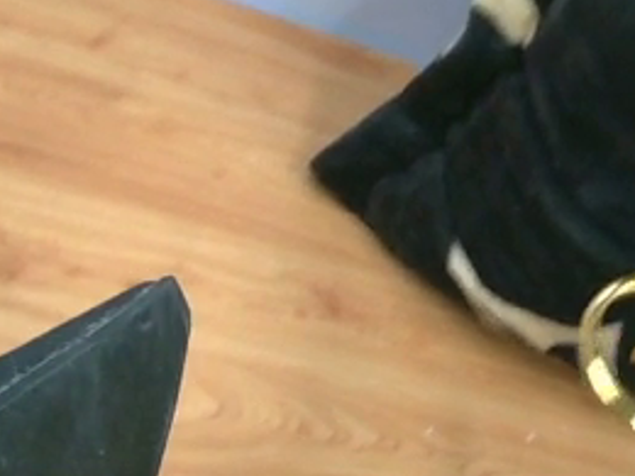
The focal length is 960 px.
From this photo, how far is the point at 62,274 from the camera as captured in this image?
1.827 feet

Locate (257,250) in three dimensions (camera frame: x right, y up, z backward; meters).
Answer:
(-0.035, -0.007, -0.598)

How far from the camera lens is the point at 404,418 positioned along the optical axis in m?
0.550

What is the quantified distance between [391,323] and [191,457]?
0.485ft

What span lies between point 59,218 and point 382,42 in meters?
0.289

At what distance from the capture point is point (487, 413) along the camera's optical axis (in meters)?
0.565

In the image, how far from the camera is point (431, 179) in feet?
1.873

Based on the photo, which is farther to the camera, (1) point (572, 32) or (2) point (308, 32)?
(2) point (308, 32)

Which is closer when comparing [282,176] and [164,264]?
[164,264]

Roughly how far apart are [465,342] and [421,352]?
32 millimetres

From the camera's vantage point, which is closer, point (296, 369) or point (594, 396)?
point (296, 369)

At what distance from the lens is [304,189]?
25.03 inches

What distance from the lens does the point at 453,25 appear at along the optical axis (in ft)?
2.334

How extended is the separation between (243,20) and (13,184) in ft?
0.732

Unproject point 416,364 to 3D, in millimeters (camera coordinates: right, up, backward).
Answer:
(60, -76, -574)

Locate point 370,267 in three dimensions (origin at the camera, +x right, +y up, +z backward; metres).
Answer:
(0.034, -0.018, -0.610)

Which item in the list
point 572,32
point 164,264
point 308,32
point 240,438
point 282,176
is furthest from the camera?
point 308,32

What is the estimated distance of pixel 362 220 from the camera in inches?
24.81

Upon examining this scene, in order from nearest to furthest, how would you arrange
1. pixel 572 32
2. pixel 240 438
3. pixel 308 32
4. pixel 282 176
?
pixel 572 32
pixel 240 438
pixel 282 176
pixel 308 32

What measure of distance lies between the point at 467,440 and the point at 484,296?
0.278 feet

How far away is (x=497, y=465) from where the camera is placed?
1.791ft

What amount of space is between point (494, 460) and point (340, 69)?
315 millimetres

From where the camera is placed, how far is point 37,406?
0.106m
